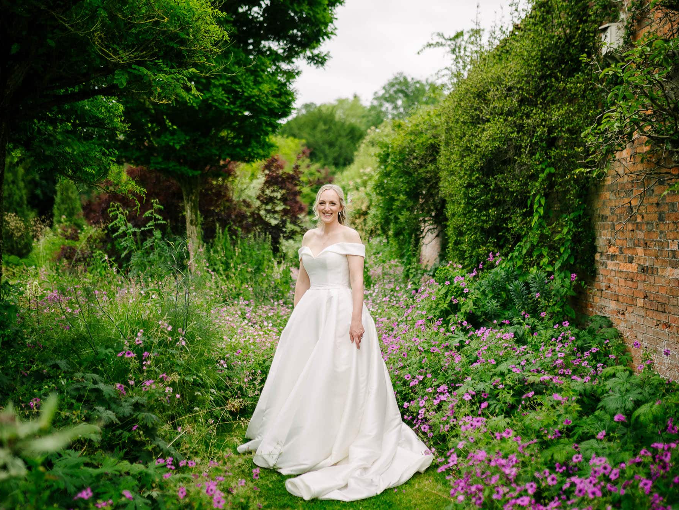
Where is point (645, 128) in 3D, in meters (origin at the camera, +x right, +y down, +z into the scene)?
(2.77, -1.14, 4.37)

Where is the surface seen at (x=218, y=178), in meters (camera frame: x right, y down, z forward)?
(-2.74, -1.72, 10.73)

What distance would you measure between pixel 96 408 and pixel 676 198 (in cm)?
481

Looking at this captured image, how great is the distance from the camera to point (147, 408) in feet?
11.9

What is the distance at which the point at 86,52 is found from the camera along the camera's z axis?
3.55m

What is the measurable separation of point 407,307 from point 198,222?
172 inches

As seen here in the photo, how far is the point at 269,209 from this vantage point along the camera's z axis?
453 inches

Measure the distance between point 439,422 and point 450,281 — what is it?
3124 millimetres

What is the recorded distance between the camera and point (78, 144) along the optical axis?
13.5 ft

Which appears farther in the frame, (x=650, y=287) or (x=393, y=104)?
(x=393, y=104)

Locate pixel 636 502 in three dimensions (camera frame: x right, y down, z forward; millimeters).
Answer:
(1446, 1208, 2359)

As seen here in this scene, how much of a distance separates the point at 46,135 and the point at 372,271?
24.7 ft

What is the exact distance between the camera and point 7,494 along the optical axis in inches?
84.3

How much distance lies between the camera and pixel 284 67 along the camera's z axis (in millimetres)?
8873

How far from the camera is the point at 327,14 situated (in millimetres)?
8427

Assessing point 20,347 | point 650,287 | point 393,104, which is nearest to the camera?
point 20,347

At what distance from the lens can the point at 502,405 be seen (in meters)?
3.68

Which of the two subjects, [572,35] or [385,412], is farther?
[572,35]

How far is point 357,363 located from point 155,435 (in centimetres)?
160

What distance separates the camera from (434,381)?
4.39m

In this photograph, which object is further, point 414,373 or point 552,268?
point 552,268

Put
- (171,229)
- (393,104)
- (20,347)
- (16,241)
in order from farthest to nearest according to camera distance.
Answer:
1. (393,104)
2. (16,241)
3. (171,229)
4. (20,347)

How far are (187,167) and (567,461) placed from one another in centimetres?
752
